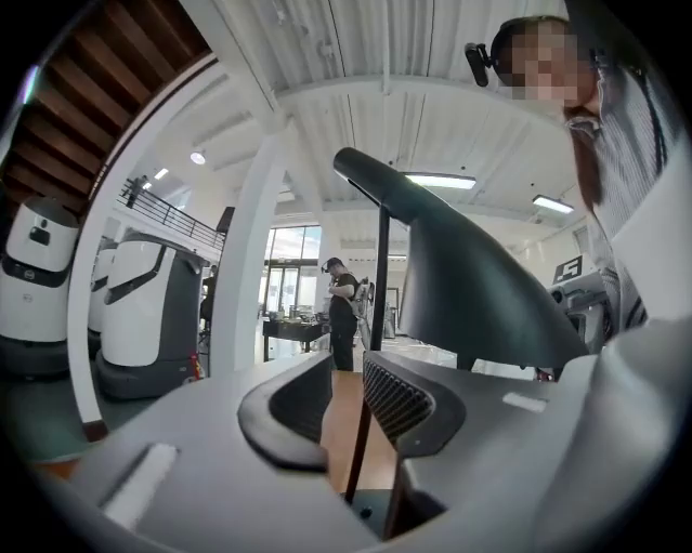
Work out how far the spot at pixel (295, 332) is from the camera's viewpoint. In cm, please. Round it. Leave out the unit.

142

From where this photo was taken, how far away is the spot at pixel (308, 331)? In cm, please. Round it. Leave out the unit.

141

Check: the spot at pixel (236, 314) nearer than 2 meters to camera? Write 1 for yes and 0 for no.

1

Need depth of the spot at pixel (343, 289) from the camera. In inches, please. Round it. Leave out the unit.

65

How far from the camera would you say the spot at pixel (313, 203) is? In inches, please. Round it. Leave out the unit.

98

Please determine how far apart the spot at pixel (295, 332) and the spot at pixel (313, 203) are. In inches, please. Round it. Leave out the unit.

79

